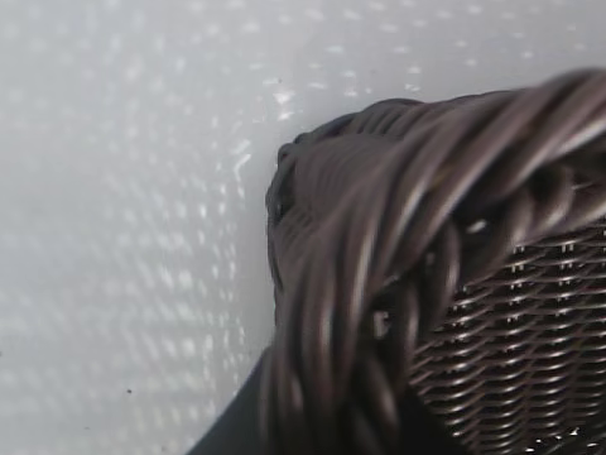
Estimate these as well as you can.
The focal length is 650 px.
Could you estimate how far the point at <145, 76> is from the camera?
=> around 6.8 in
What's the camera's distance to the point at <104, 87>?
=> around 6.7 in
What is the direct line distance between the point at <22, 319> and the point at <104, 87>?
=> around 2.6 in
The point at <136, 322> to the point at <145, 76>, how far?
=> around 2.8 in
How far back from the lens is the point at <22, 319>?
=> around 7.2 in
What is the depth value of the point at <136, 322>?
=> around 7.7 in
